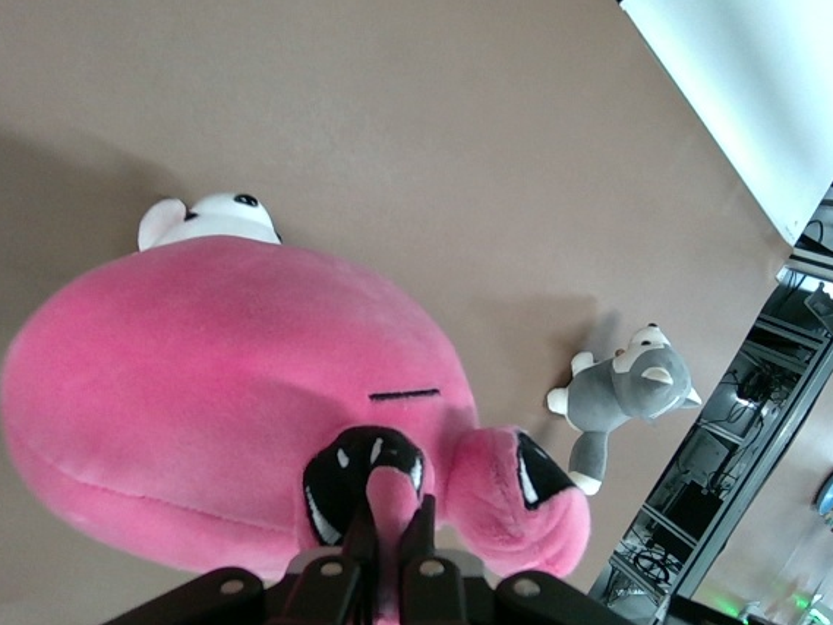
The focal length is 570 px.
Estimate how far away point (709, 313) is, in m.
1.080
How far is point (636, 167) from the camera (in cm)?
79.7
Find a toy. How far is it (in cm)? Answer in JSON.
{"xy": [213, 393], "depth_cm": 17.7}
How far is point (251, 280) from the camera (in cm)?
19.4
